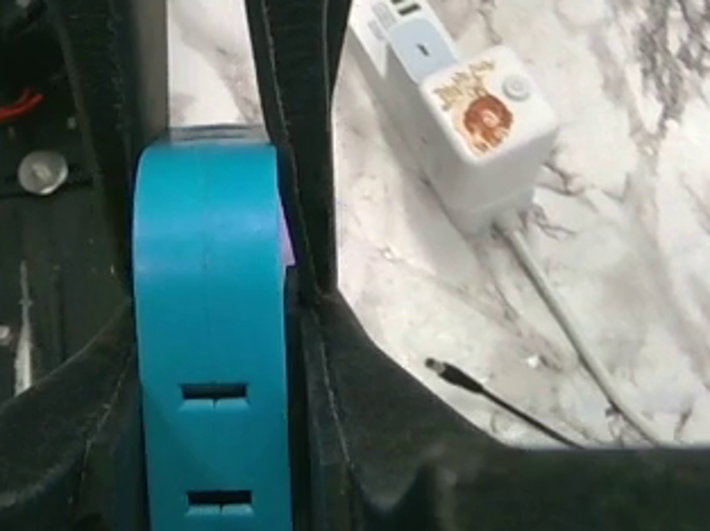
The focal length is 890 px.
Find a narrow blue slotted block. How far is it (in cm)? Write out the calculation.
Position in the image: (207, 196)
Opposite edges: (144, 392), (287, 388)
Size in the image = sqrt((287 - 144)^2 + (392 - 388)^2) = 143 px
Physical size ≈ 1.6 cm
Depth = focal length * physical size / size in the image = 890 * 1.6 / 143 = 10.0 cm
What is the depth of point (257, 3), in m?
0.101
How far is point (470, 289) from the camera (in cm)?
48.7
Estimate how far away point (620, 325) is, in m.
0.469
